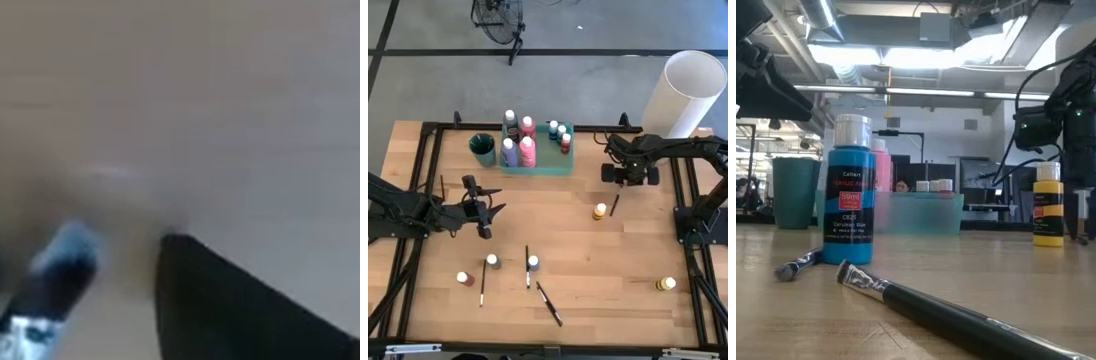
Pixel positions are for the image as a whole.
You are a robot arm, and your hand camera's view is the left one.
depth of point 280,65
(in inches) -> ~3.7 in
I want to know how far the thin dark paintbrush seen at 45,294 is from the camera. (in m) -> ~0.100 m
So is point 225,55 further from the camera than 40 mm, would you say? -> Yes
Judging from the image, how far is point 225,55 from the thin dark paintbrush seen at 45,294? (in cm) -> ~3.6 cm
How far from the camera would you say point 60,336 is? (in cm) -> ~10.3 cm
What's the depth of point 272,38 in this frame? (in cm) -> ~9.1 cm
